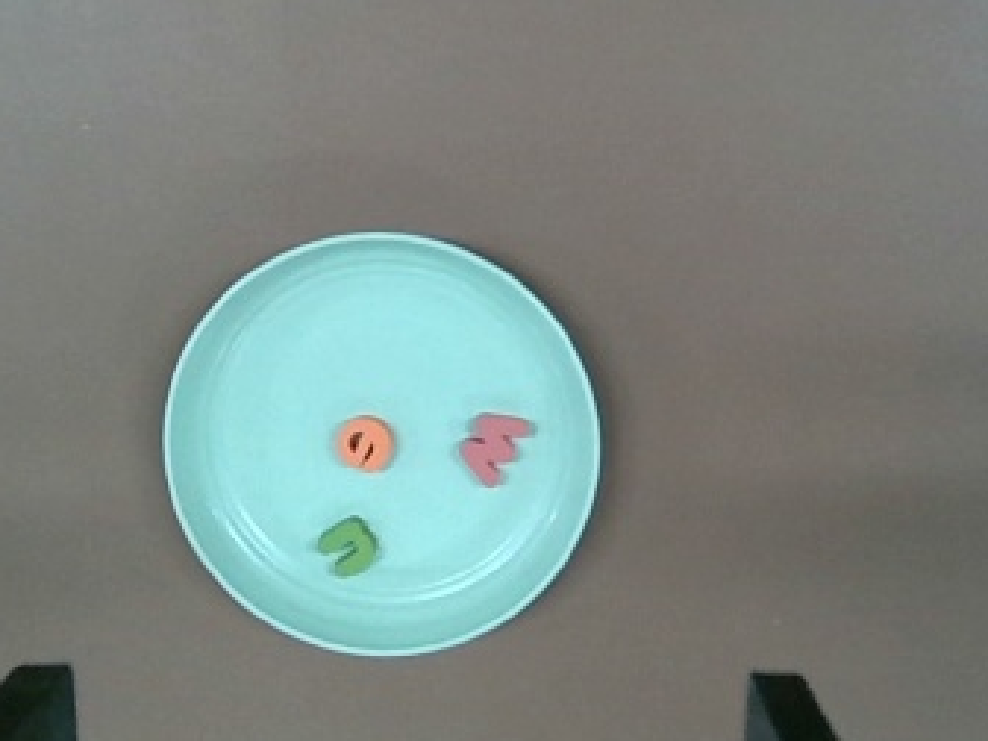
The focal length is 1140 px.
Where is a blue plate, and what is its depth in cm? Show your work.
Location: (407, 330)
Edges: (166, 444), (598, 444)
Span in pixels = 598 - 166 = 432 px
Physical span ≈ 19.7 cm
Distance = focal length * physical span / span in pixels = 1140 * 19.7 / 432 = 52.0 cm
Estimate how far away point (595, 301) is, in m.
0.525
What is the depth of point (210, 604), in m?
0.555
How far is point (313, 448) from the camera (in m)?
0.536
